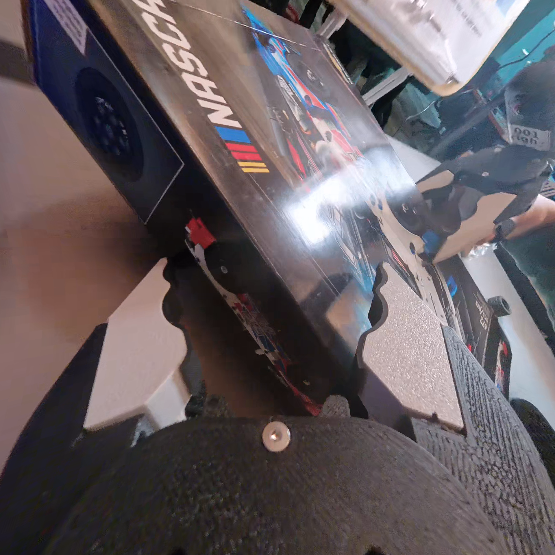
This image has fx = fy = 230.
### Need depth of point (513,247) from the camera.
13 in.

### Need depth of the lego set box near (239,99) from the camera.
5 in.

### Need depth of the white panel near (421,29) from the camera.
11 in.

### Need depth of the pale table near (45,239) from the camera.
6 in.

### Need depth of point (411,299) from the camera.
4 in.

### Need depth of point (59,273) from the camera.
6 in.

